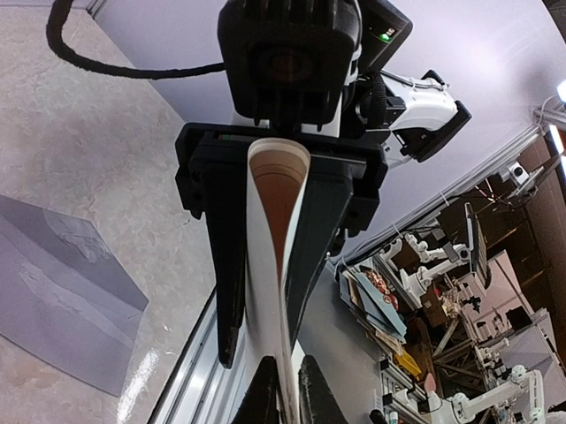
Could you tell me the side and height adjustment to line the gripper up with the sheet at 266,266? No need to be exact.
0 inches to the left / 1 inch up
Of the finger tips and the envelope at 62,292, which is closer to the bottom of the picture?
The finger tips
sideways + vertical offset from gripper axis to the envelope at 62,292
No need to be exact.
9 inches to the left and 4 inches down
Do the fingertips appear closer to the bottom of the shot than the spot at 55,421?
No
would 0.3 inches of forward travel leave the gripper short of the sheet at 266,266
Yes
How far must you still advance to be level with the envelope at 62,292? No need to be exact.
Approx. 5 inches
